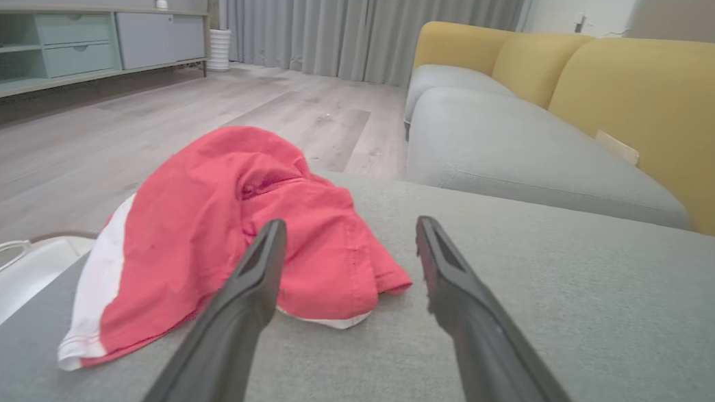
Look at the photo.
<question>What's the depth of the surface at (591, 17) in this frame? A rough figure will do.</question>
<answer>It's roughly 194 cm from the lens.</answer>
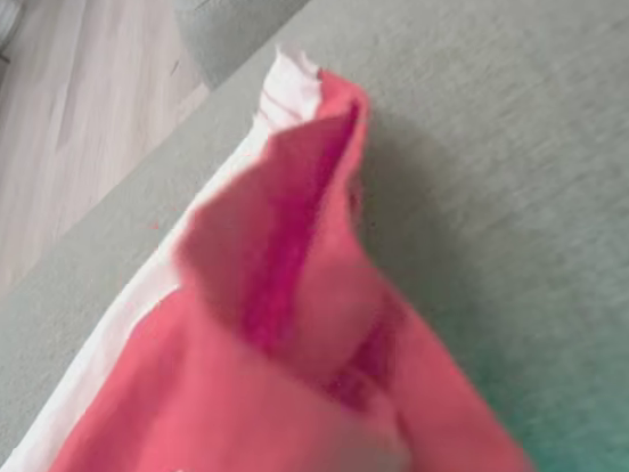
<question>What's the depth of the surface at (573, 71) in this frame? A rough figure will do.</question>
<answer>It's roughly 12 cm from the lens.</answer>
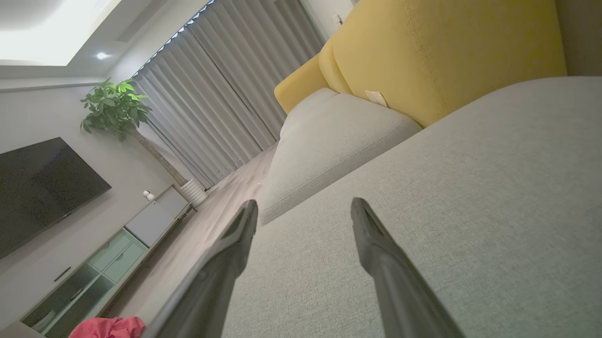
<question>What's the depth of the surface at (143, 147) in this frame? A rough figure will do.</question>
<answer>It's roughly 346 cm from the lens.</answer>
